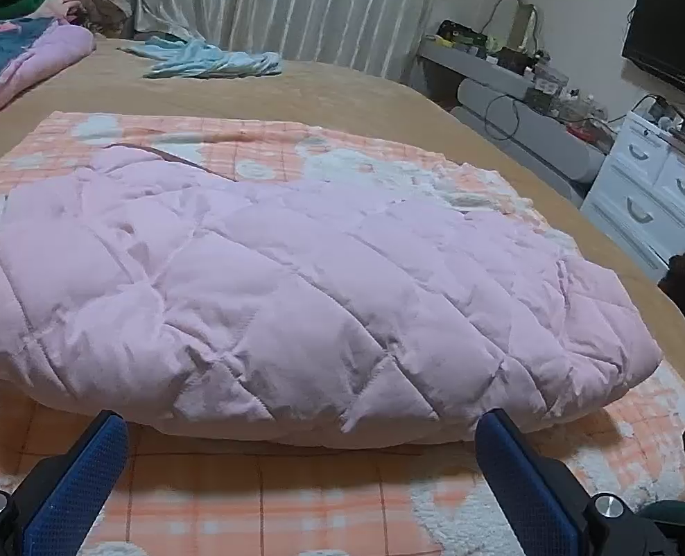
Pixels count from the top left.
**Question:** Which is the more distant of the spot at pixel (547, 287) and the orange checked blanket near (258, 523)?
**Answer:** The spot at pixel (547, 287)

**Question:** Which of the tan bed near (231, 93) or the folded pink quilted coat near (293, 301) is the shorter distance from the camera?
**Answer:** The folded pink quilted coat

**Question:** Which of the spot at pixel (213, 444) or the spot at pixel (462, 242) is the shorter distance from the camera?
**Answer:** The spot at pixel (213, 444)

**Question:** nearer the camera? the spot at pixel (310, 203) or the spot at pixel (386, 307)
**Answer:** The spot at pixel (386, 307)

